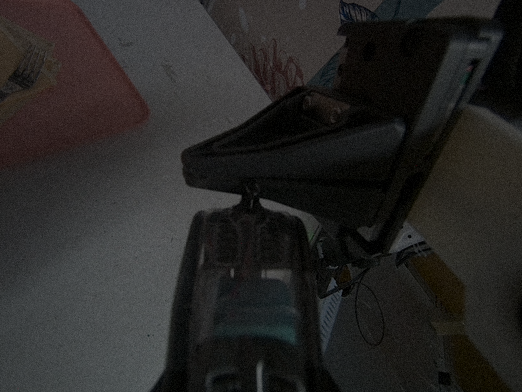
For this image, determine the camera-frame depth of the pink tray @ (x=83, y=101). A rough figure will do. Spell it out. thirty-three centimetres
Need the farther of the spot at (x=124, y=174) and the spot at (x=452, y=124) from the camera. the spot at (x=124, y=174)
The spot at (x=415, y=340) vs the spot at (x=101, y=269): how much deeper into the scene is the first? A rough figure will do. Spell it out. thirty-eight centimetres
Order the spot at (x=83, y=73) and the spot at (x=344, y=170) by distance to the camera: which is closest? the spot at (x=344, y=170)
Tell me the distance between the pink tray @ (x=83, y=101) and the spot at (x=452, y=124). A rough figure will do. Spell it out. forty-four centimetres
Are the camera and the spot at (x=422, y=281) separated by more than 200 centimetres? no
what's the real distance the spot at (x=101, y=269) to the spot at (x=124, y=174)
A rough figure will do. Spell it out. fourteen centimetres
